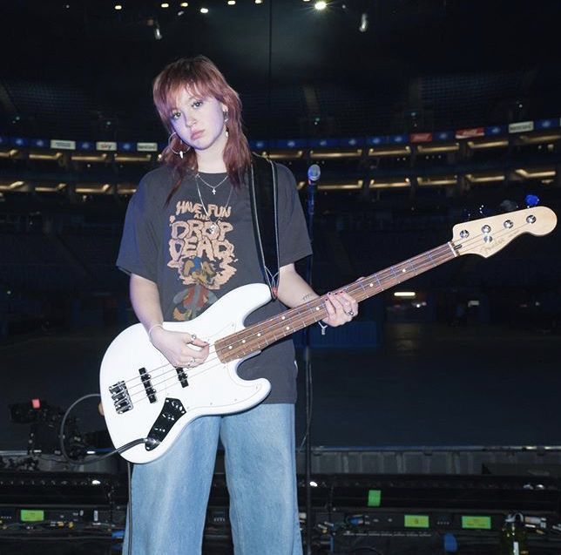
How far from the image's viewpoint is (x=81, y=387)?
1068 centimetres

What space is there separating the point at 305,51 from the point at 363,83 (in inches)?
257

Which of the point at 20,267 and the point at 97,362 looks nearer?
the point at 97,362

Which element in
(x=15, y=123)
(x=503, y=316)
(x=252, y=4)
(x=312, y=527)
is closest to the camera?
(x=312, y=527)

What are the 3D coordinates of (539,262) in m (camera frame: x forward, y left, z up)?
(29.06, -13.40, 0.77)

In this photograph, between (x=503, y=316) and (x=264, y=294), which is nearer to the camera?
(x=264, y=294)

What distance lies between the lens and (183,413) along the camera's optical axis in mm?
2037

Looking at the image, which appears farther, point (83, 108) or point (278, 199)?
point (83, 108)

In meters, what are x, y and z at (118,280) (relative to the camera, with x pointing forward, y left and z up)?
(29.16, 8.38, -0.14)

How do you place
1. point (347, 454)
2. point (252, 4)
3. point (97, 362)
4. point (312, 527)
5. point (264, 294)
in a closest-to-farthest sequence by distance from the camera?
point (264, 294), point (312, 527), point (347, 454), point (97, 362), point (252, 4)

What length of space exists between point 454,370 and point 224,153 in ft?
37.0

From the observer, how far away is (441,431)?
23.6ft

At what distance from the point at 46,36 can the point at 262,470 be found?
2530 centimetres

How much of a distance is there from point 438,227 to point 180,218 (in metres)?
31.2

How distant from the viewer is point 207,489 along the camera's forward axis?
2072 millimetres

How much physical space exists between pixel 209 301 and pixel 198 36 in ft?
80.3

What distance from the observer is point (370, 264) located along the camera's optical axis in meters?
31.1

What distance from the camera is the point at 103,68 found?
2817 centimetres

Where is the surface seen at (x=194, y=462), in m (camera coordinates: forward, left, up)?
(2.02, 0.31, -0.66)

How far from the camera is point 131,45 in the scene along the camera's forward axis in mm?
24953

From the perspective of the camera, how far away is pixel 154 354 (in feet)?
7.07

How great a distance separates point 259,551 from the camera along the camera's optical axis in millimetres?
2033

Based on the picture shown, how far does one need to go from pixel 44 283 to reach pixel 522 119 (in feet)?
93.1
